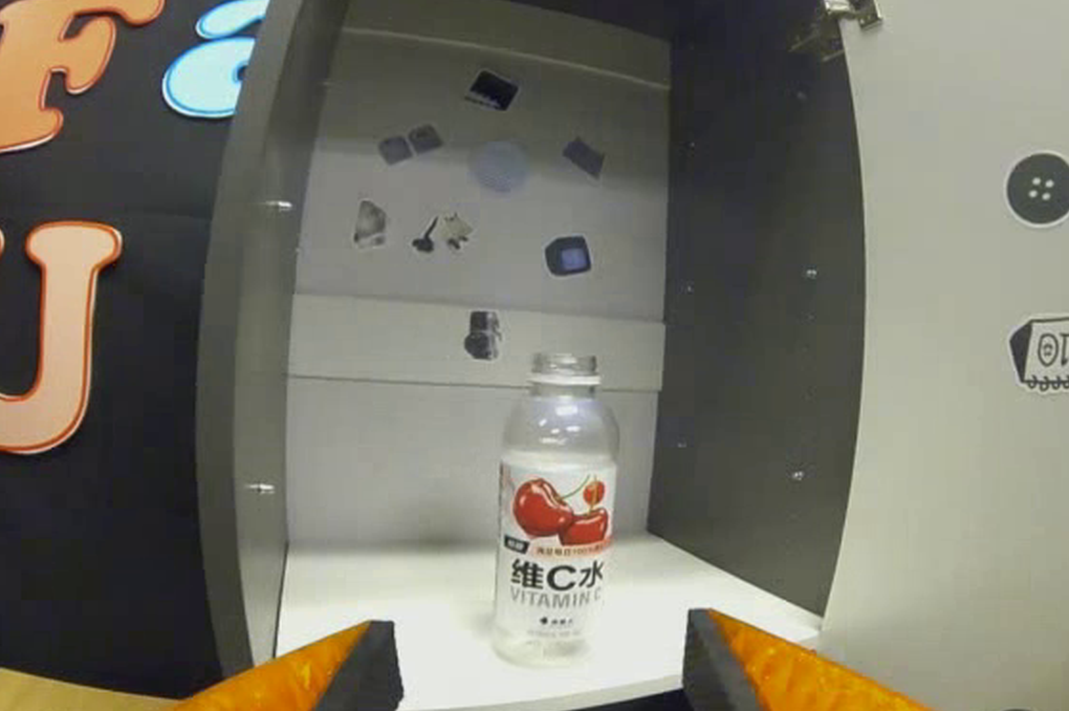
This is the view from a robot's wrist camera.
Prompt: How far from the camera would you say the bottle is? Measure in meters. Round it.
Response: 0.13

